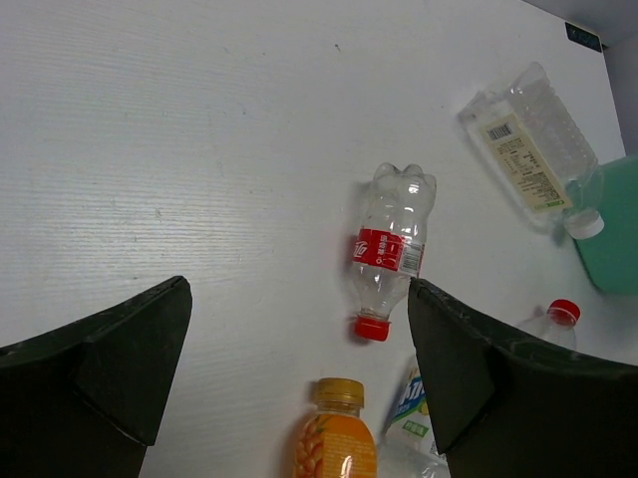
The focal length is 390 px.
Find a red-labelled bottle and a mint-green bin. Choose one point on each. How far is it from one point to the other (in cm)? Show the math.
Red-labelled bottle: pixel (391, 241), depth ~ 33.3 cm
Mint-green bin: pixel (608, 254), depth ~ 52.4 cm
Offset in the image plane ~ 33.5 cm
Depth offset = 52.4 - 33.3 = 19.1 cm
Distance = sqrt(offset in the image plane**2 + depth offset**2) = sqrt(33.5**2 + 19.1**2) = 38.6 cm
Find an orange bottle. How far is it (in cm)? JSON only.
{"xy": [335, 445], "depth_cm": 27.9}
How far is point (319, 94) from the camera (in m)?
0.388
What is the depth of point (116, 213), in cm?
28.5
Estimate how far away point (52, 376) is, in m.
0.070
